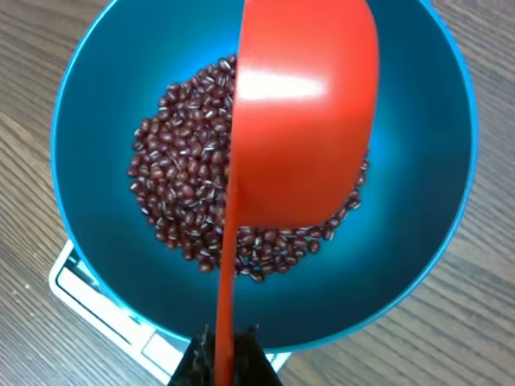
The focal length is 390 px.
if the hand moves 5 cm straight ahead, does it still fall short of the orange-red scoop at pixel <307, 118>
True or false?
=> False
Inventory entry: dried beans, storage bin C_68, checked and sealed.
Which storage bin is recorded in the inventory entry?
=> C_68
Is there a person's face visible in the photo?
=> No.
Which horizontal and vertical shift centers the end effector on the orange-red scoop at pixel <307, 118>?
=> Right: 1.8 cm; up: 5.3 cm
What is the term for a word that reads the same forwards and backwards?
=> A palindrome.
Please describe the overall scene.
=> A round blue container holding small, dark reddish-brown beans rests on a surface with a wood-grain pattern. A glossy orange-red scoop is held above it, with its handle extending down to dark gripper tips at the bottom edge. Part of a white, frame-like object is visible beneath the container at the lower left.
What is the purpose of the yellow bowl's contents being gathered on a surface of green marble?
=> The bowl is blue, and the surface is wood-grained.
